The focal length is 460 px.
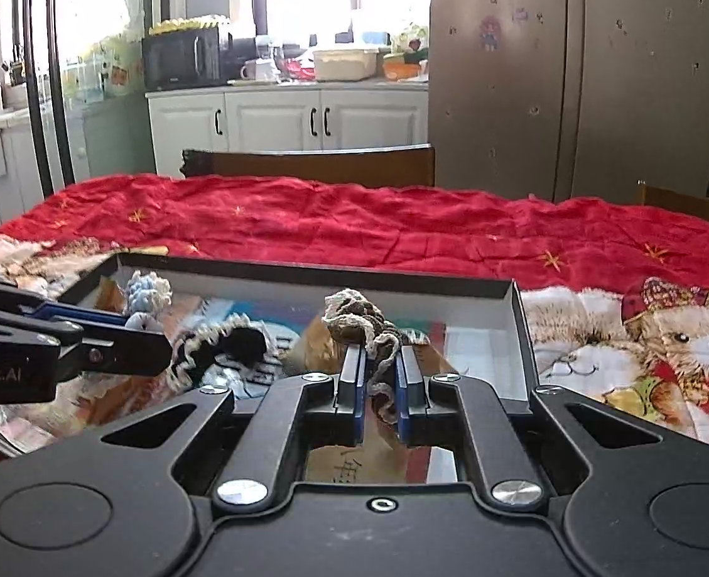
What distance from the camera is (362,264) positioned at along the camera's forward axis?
1.351 feet

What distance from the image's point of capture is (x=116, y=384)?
0.832 ft

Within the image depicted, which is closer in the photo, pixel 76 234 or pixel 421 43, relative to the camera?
pixel 76 234

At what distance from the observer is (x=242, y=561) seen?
4.7cm

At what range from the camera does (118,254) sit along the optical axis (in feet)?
1.19

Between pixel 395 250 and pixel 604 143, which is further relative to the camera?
pixel 604 143

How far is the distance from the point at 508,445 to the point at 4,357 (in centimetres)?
12.4

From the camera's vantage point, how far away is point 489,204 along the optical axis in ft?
1.71

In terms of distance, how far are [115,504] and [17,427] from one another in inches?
9.88

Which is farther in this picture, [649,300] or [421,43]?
[421,43]

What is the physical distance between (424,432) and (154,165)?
8.096ft

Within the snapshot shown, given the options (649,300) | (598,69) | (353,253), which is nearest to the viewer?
(649,300)

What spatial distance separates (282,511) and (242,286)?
302 millimetres

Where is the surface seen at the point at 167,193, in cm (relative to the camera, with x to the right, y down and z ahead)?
(-25.7, -12.4, 59.6)

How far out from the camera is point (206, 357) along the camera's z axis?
261mm

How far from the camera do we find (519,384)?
0.25 metres

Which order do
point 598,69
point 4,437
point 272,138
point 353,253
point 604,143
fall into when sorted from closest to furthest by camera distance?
point 4,437 → point 353,253 → point 598,69 → point 604,143 → point 272,138

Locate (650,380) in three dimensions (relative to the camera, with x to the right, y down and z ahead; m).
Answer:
(0.189, 0.064, 0.255)

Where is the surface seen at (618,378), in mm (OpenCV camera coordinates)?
(167, 61, 262)

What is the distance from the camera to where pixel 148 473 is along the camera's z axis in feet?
0.19

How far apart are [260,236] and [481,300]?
0.831 ft

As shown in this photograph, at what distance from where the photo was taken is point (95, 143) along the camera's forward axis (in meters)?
1.88

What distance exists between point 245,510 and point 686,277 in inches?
17.51
